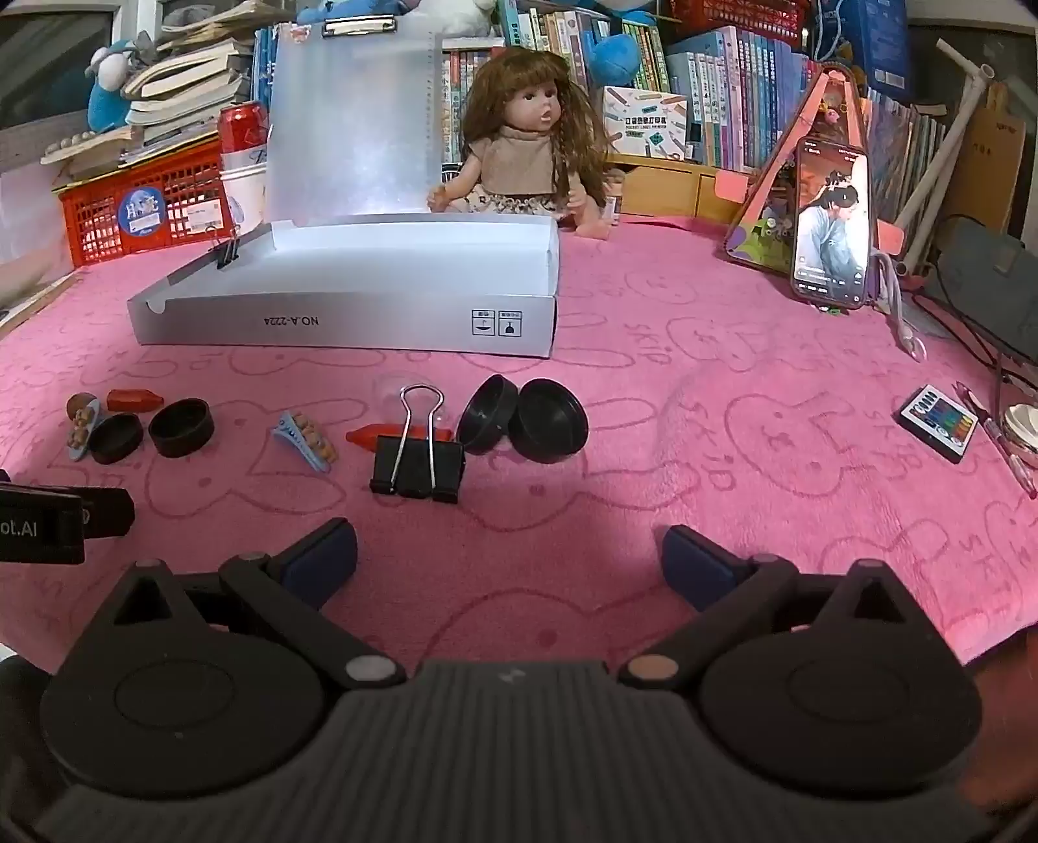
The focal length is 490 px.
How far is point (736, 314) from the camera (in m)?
0.35
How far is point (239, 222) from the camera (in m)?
0.51
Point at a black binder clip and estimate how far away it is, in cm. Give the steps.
Pixel: (409, 466)
Edge pixels: (380, 436), (462, 448)
Span in pixels = √((462 − 380)² + (448 − 436)²) = 83 px
True span ≈ 3.1 cm
Depth = focal length × true span / span in pixels = 490 × 3.1 / 83 = 18.3 cm
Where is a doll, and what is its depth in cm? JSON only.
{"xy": [535, 141], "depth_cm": 49.4}
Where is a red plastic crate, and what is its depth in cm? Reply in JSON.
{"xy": [185, 177], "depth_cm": 51.2}
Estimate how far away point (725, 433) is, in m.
0.21
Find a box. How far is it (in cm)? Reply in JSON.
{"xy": [643, 121], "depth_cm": 54.7}
